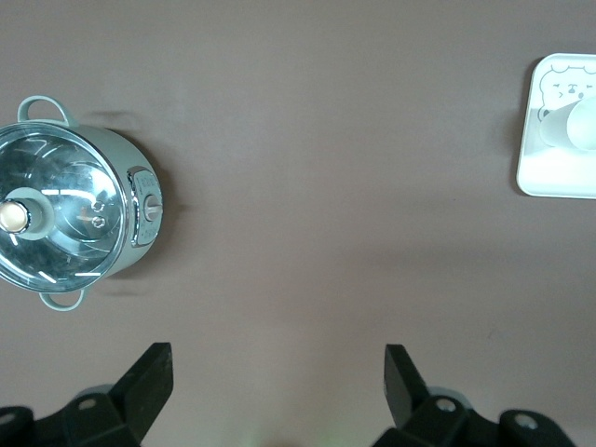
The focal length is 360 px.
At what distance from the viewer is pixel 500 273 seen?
630 millimetres

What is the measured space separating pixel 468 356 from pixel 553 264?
21.9cm

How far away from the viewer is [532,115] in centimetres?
57.7

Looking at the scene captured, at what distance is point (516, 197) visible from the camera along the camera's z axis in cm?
60.6

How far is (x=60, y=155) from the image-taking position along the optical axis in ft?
1.755

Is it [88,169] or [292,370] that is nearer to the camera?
[88,169]

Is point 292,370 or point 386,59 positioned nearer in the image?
point 386,59

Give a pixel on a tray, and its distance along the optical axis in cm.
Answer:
(560, 178), 59.2 cm

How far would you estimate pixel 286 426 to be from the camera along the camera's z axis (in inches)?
27.62

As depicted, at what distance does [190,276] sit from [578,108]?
25.88 inches

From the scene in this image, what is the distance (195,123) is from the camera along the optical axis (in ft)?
1.977

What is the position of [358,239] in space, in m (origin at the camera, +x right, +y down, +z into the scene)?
(0.099, 0.021, 0.628)

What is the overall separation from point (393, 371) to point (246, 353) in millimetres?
587

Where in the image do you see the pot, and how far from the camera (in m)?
(74, 218), 0.553 m

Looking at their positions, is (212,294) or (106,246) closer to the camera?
(106,246)

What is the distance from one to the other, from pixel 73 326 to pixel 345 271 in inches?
20.62

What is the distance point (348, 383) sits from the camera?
68.0cm

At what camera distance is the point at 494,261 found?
0.627 metres

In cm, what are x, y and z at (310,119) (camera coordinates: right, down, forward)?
(1.6, -17.8, 59.5)
